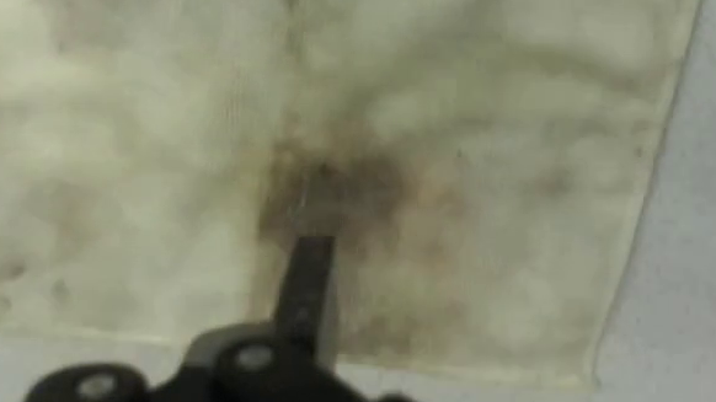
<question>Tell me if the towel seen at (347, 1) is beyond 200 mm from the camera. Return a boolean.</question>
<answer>True</answer>
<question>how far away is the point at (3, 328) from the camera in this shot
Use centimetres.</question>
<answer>44.9 cm.</answer>
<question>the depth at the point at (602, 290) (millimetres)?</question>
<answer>402 mm.</answer>
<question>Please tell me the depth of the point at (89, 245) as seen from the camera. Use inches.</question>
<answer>16.5 in.</answer>
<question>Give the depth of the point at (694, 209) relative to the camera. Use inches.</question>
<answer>14.8 in.</answer>
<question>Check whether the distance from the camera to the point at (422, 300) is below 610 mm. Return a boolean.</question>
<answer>True</answer>
